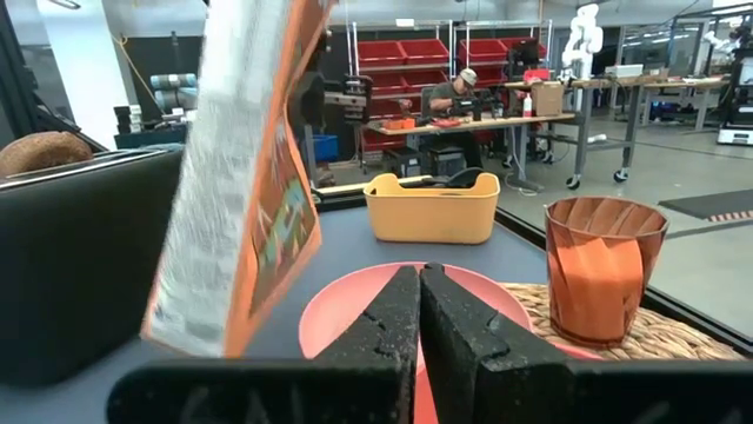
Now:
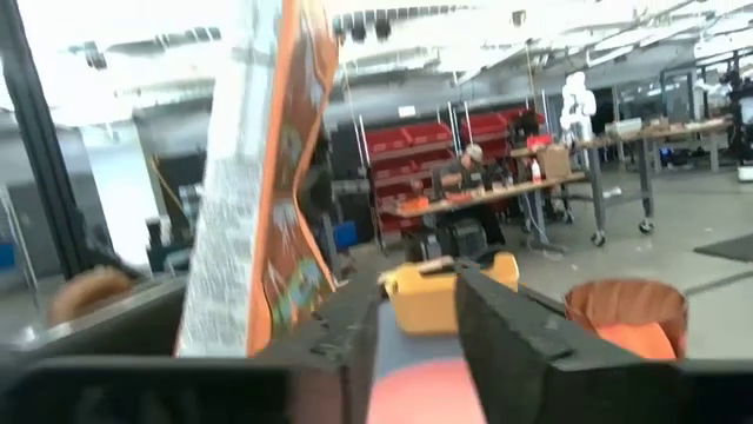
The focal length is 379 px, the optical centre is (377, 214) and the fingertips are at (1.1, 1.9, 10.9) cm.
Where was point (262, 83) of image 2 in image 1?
out of view
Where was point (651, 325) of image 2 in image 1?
[629, 241]
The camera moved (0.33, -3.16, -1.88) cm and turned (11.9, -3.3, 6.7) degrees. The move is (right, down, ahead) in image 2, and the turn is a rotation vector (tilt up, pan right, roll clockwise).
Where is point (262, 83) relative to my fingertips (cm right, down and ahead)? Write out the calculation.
Same point in image 1: out of view, so can't triangulate
Depth ≈ 19.7 cm
Right of the camera = (x − centre x) × depth / focal length = (262 − 377) × 19.7 / 379 = -6.0 cm
Down from the camera = (y − centre y) × depth / focal length = (83 − 214) × 19.7 / 379 = -6.8 cm
From the fingertips = (right, down, depth) − fingertips = (-6.0, -6.8, 19.7) − (1.1, 1.9, 10.9) = (-7.1, -8.7, 8.8) cm
Between the fingers? no
